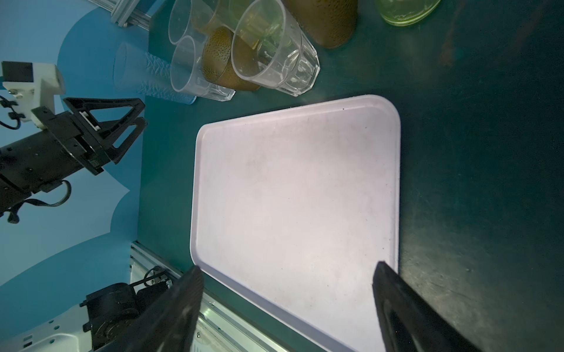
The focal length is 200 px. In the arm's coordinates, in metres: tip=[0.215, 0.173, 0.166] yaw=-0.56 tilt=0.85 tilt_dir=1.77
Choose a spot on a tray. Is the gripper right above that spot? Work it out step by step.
Tray: pixel (296, 182)
Going straight down, the gripper lands at: (368, 224)
Offset right in the picture ≈ -0.093 m
Offset up in the picture ≈ 0.043 m
Picture right, in the arm's axes = (cos(yaw), sin(yaw)) = (cos(-0.56), sin(-0.56)) = (0.847, -0.531)
Picture up, in the arm's axes = (-sin(yaw), cos(yaw)) = (0.531, 0.847)
Move = offset right · picture right + offset up · picture up = -0.093 · (0.847, -0.531) + 0.043 · (0.531, 0.847) = (-0.056, 0.086) m
New position = tip + move = (0.215, 0.173) + (-0.056, 0.086) = (0.159, 0.259) m
Length of the move = √((-0.056)² + 0.086²) = 0.103 m
Lined up (within 0.02 m)? 0.103 ≥ 0.02, so no
